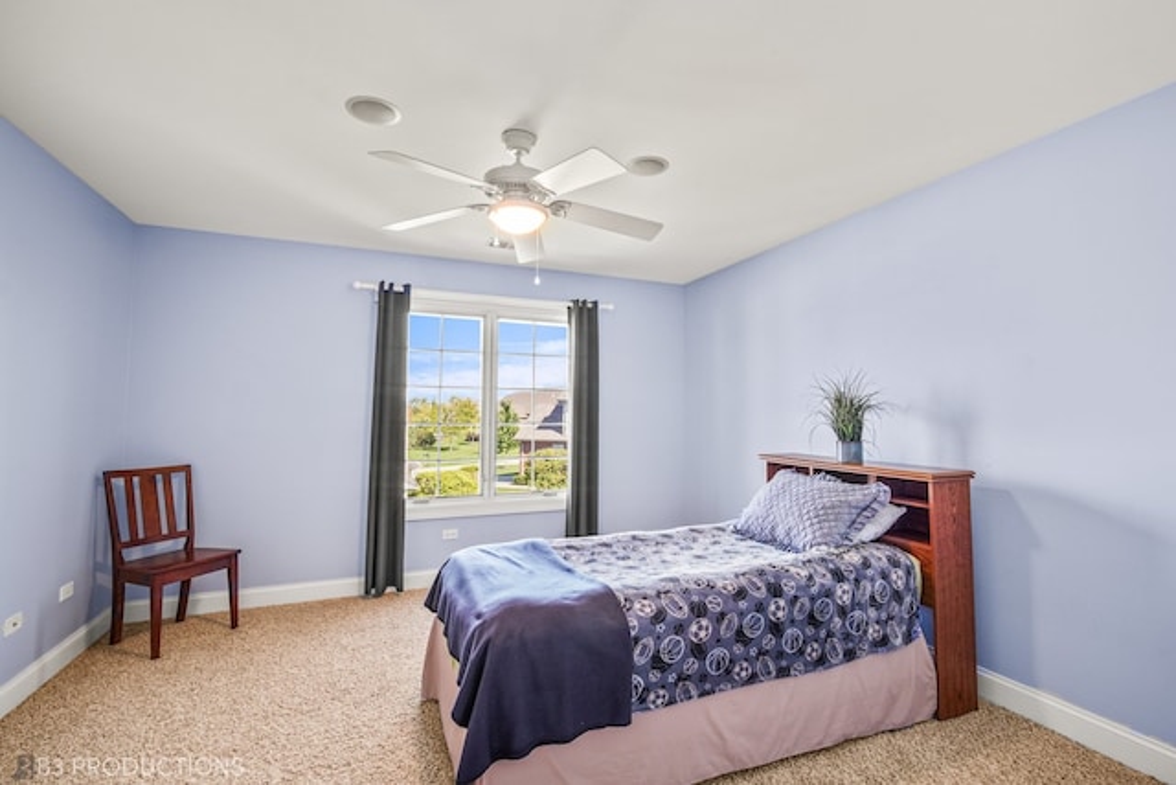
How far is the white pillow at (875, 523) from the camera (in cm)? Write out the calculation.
Endpoints: (857, 543), (900, 505)
Physical size ≈ 27.4 cm
Size in the image = sqrt((900 - 857)^2 + (543 - 505)^2) = 57 px
Focal length ≈ 540 px
Distance = focal length * physical size / size in the image = 540 * 27.4 / 57 = 259.6 cm
